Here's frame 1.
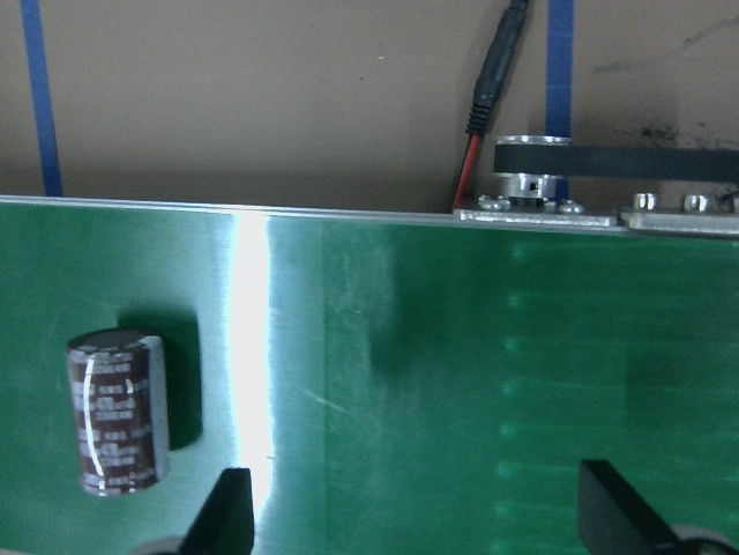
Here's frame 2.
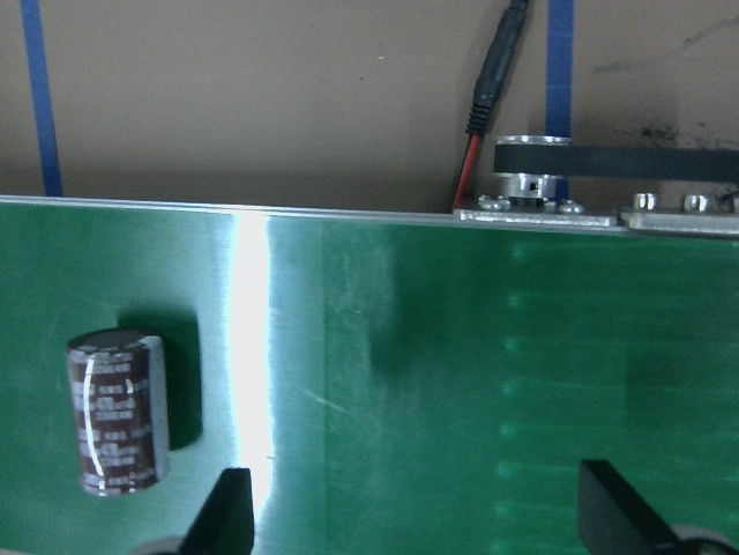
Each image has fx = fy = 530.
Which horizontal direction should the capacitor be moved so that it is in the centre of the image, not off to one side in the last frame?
right

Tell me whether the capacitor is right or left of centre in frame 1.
left

